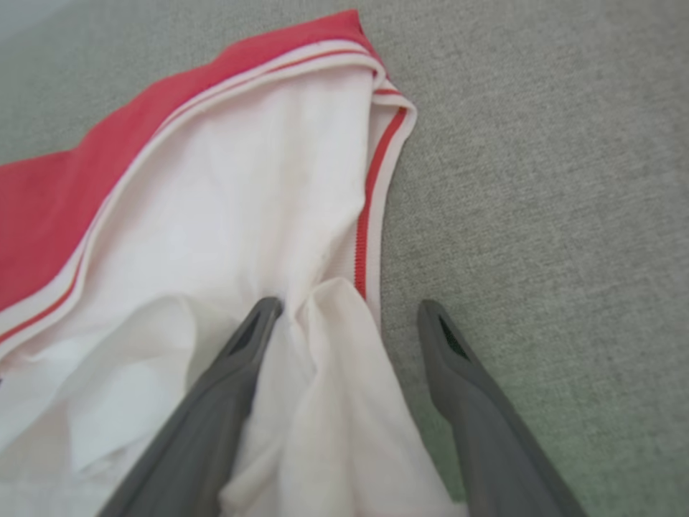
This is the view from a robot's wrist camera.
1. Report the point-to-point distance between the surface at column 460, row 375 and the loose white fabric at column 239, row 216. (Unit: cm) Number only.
7.4
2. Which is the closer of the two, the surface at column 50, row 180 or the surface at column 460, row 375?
surface at column 460, row 375
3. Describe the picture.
A white and red piece of fabric with striped trim lies on a plain grey surface, with two dark gripper fingers around part of it.
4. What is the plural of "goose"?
Geese
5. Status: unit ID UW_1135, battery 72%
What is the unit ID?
UW_1135
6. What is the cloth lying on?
A grey surface
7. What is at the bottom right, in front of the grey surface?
It is a dark gripper finger.
